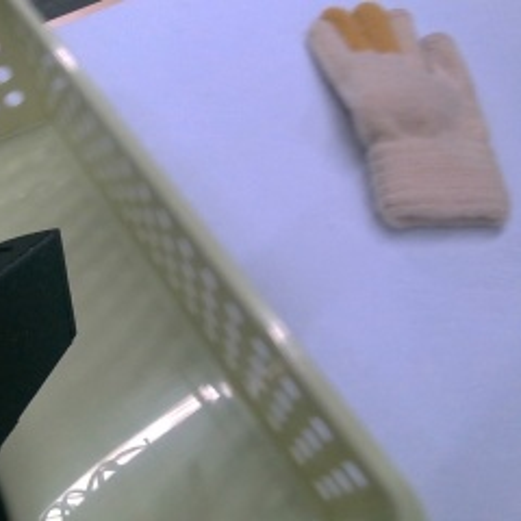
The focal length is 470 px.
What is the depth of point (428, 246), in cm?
25.5
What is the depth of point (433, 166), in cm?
26.1
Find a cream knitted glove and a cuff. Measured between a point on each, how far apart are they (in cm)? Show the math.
Cream knitted glove: at (398, 79), depth ≈ 28.1 cm
Cuff: at (437, 179), depth ≈ 25.8 cm
Difference across the image ≈ 6.6 cm
Depth difference = 28.1 − 25.8 = 2.3 cm
Total distance = √(difference across the image² + depth difference²) = √(6.6² + 2.3²) = 7.0 cm
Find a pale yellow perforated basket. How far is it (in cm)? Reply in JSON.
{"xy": [187, 424], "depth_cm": 19.8}
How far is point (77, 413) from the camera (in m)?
0.198
